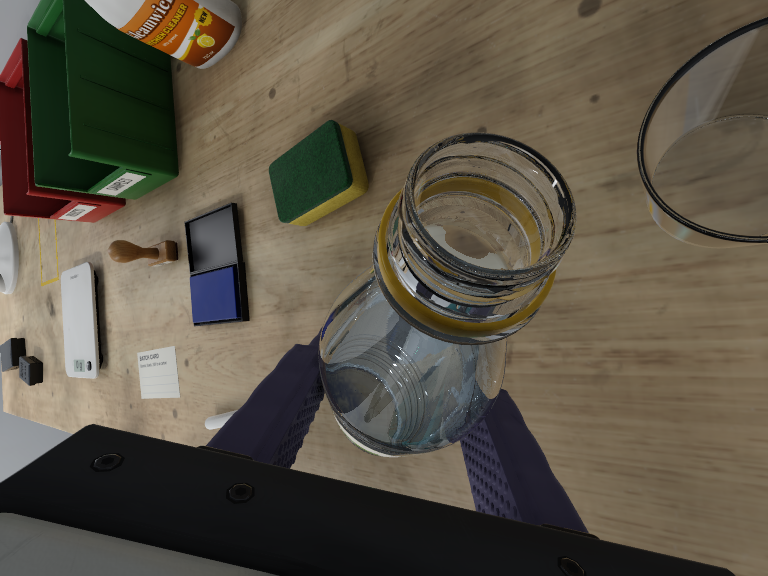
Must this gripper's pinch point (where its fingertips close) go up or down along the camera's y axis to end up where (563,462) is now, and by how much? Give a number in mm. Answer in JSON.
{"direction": "down", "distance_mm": 83}

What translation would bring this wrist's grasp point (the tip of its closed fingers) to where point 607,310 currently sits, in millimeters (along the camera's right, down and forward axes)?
(136, -22, 32)

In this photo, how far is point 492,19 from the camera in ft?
0.906

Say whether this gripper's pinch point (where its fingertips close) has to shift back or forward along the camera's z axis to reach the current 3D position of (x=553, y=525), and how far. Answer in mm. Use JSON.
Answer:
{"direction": "back", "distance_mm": 120}

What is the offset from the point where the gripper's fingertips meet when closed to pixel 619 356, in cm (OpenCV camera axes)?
(14.2, 0.7, 2.9)

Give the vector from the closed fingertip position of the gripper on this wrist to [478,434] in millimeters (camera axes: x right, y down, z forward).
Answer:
(27, 16, -72)

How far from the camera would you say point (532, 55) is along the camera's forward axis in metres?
0.261

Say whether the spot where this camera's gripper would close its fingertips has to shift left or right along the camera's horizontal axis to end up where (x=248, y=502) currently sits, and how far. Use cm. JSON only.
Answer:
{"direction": "left", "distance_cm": 3.1}

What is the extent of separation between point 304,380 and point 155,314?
22.08 inches

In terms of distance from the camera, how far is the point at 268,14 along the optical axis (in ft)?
1.376

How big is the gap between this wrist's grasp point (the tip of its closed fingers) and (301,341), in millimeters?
215

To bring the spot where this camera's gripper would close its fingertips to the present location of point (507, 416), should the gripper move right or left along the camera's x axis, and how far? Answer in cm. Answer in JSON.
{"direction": "right", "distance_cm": 3.7}

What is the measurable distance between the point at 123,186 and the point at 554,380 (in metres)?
0.613

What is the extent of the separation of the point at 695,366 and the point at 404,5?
348 millimetres

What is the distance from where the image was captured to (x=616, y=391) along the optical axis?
9.24 inches

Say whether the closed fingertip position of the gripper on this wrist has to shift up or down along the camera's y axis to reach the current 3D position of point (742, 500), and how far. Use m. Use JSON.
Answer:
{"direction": "down", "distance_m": 0.080}

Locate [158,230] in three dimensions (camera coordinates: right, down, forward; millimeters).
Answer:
(-350, -89, 572)

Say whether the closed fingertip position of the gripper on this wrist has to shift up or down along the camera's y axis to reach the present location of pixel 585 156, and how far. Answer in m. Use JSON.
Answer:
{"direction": "up", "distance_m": 0.123}

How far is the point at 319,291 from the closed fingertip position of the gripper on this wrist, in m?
0.193

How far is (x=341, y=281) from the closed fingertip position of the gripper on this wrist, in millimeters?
171
